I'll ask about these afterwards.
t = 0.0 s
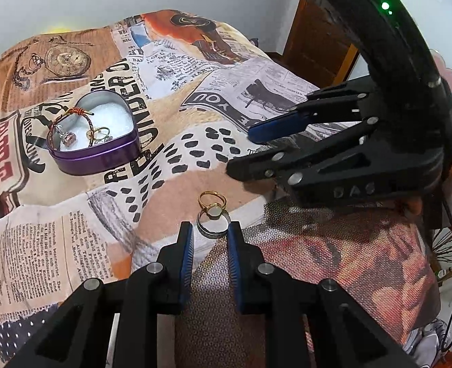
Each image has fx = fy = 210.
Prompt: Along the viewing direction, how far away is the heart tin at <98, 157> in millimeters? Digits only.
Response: 166

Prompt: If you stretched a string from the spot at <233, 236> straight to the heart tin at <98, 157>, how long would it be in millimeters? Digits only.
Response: 144

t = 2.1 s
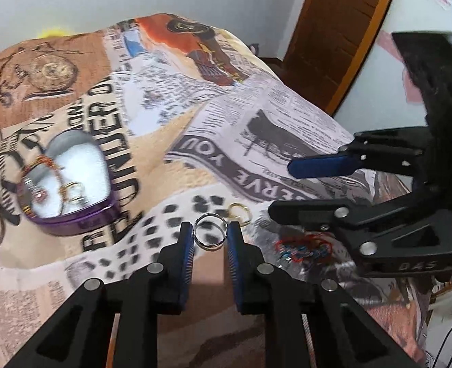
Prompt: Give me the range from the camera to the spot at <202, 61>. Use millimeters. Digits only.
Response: 431

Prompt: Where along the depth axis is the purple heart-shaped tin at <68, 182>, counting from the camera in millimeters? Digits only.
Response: 145

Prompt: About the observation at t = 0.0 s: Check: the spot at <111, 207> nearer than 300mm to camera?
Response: Yes

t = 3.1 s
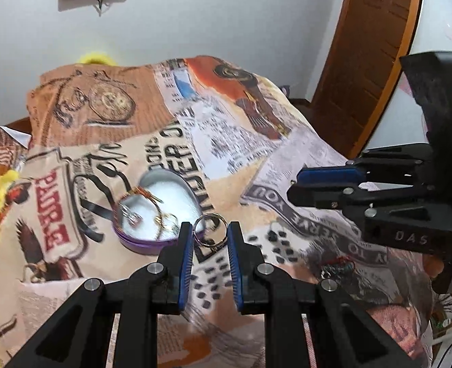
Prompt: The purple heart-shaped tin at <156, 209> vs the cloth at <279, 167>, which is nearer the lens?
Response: purple heart-shaped tin

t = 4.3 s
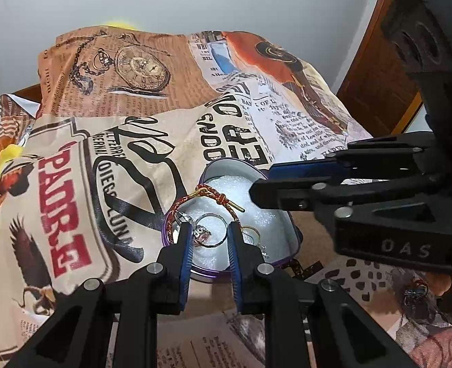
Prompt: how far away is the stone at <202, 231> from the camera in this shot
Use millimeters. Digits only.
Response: 148

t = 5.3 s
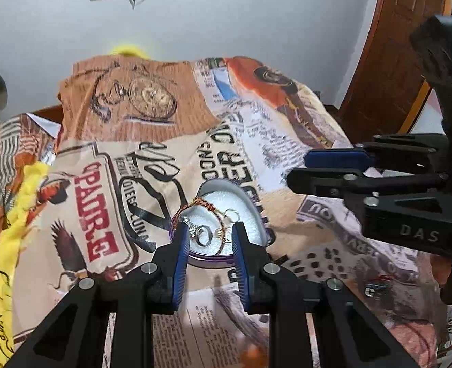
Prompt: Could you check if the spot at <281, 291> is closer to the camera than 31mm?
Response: No

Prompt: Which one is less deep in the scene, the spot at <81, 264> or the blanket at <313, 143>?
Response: spot at <81, 264>

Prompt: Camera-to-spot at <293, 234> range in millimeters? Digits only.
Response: 228

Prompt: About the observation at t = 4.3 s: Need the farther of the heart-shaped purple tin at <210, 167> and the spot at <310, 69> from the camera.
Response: spot at <310, 69>

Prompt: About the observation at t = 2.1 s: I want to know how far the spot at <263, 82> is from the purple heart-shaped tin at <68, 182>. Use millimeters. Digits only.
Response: 335

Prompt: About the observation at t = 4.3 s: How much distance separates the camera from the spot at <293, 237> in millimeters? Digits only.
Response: 151

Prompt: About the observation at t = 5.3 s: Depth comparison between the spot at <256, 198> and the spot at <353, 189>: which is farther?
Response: spot at <256, 198>

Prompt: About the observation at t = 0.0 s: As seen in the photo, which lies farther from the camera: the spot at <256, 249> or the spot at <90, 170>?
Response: spot at <90, 170>

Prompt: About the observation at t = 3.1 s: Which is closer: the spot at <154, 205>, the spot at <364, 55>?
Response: spot at <154, 205>

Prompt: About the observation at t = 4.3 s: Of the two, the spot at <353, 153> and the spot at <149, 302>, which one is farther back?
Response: spot at <353, 153>

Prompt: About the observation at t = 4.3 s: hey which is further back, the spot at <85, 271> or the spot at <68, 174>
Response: spot at <68, 174>

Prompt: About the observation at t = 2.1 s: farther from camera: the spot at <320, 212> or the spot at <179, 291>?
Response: spot at <320, 212>

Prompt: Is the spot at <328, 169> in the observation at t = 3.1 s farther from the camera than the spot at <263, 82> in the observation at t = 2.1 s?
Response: No

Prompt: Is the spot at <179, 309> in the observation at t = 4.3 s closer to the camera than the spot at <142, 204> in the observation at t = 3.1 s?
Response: Yes

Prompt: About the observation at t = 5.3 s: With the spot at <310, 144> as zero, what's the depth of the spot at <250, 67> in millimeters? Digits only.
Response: 246

